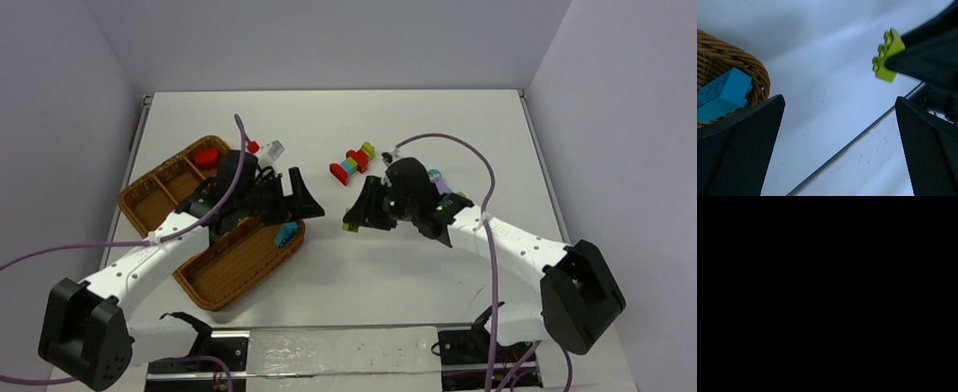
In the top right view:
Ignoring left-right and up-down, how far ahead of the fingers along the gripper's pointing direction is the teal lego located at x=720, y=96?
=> 0.5 centimetres
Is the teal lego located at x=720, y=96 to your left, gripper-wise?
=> yes
